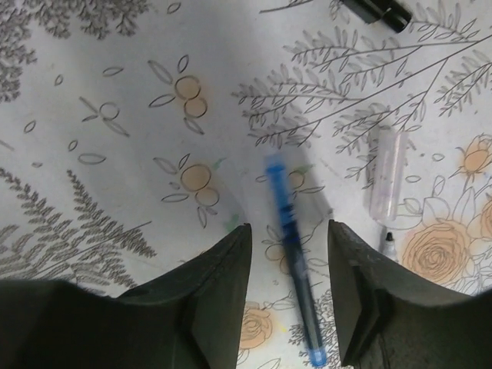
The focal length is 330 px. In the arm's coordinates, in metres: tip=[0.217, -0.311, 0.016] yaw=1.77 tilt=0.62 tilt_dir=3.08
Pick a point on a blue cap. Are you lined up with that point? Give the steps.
Blue cap: at (315, 354)
Where the gripper would land, going straight down: (286, 225)
Error right in the image ≈ 0.016 m
Error up in the image ≈ -0.076 m
Image right, in the arm's axes = (cos(yaw), sin(yaw)) = (cos(1.77), sin(1.77)) = (-0.198, 0.980)
Image up, in the arm's axes = (-sin(yaw), cos(yaw)) = (-0.980, -0.198)
Move = error right × image right + error up × image up = 0.016 × (-0.198, 0.980) + (-0.076) × (-0.980, -0.198) = (0.071, 0.031) m
Target = tip + move = (0.217, -0.311) + (0.071, 0.031) = (0.288, -0.280) m
Length of the move = √(0.071² + 0.031²) = 0.077 m
Lined up (within 0.02 m)? 0.077 ≥ 0.02, so no
